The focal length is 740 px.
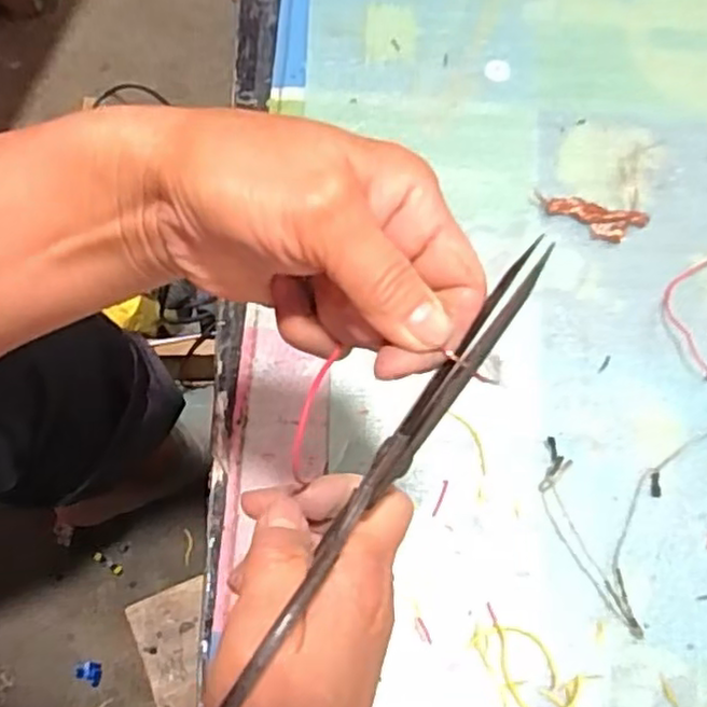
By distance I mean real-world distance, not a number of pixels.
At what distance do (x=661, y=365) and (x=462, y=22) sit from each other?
32.2 centimetres

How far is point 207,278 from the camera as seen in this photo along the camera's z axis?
260mm

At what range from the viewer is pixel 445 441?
485 mm

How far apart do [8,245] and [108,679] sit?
564 mm

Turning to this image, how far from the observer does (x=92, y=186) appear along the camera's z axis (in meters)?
0.248

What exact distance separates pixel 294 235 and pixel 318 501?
4.29 inches

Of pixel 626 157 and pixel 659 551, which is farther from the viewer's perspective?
pixel 626 157

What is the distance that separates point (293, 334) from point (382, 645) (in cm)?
11.4

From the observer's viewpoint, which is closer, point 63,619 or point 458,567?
point 458,567

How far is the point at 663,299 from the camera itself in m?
0.526

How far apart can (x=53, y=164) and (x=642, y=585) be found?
40.1 centimetres

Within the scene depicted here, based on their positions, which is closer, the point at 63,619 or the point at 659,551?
the point at 659,551

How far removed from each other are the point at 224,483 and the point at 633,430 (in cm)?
27.5

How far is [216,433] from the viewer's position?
494mm

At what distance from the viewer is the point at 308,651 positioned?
0.220 meters

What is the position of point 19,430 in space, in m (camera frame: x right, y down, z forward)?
(-0.167, 0.040, 0.368)

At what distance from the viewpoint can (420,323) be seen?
0.236m

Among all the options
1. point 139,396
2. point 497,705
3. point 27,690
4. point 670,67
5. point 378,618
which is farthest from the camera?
point 27,690

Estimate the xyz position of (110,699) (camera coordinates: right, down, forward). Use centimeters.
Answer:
(-23.3, 33.4, 67.7)

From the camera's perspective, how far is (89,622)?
27.84 inches

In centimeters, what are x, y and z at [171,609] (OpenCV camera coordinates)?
(-11.6, 16.4, 45.5)

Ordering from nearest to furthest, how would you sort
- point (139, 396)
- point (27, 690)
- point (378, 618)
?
point (378, 618)
point (139, 396)
point (27, 690)

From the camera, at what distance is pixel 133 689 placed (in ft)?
2.237
